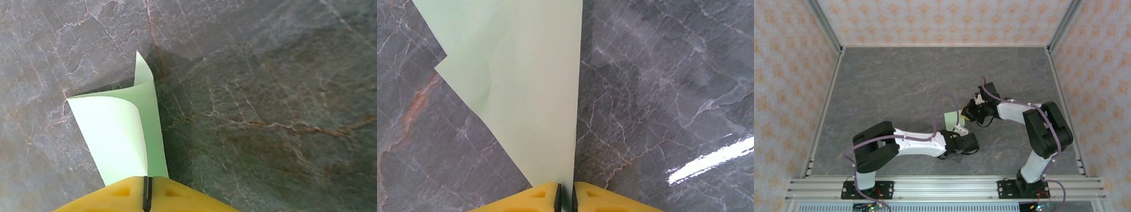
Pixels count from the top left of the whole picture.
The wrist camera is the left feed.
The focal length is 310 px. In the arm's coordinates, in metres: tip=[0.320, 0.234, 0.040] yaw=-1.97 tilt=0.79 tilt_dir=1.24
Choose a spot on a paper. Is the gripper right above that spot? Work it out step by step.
Paper: at (120, 134)
Where the gripper would land: (196, 154)
Error right in the image ≈ -0.037 m
Error up in the image ≈ -0.010 m (as if seen from straight overhead; perspective puts the point's pixel above the landing spot)
Image right, in the arm's axes = (cos(yaw), sin(yaw)) = (cos(-1.97), sin(-1.97)) = (-0.389, -0.921)
Image up, in the arm's axes = (-sin(yaw), cos(yaw)) = (0.921, -0.389)
Move = error right × image right + error up × image up = -0.037 × (-0.389, -0.921) + (-0.010) × (0.921, -0.389) = (0.005, 0.038) m
New position = tip + move = (0.320, 0.234) + (0.005, 0.038) = (0.325, 0.272) m
Length of the move = √(0.005² + 0.038²) = 0.038 m
Lined up (within 0.02 m)? 0.038 ≥ 0.02, so no
